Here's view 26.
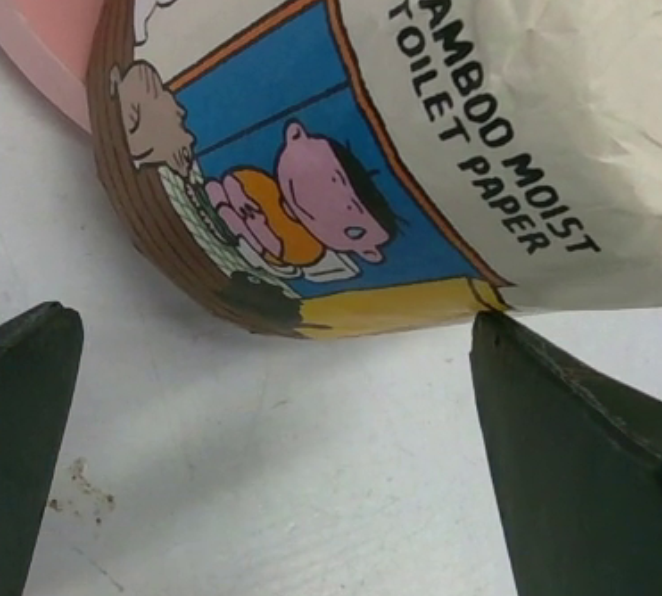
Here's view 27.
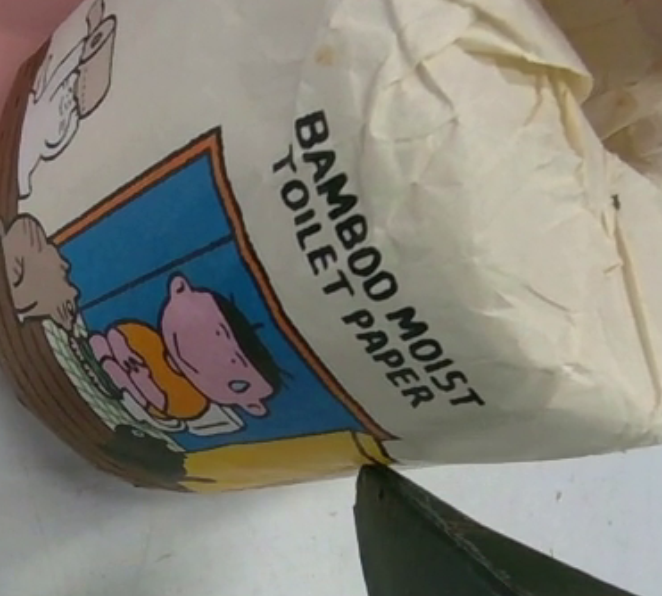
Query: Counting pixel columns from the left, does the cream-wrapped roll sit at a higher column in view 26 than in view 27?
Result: Yes
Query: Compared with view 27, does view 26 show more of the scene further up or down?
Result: Down
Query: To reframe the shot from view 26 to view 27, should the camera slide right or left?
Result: Right
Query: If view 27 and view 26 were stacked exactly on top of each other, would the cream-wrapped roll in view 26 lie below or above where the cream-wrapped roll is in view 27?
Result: Above
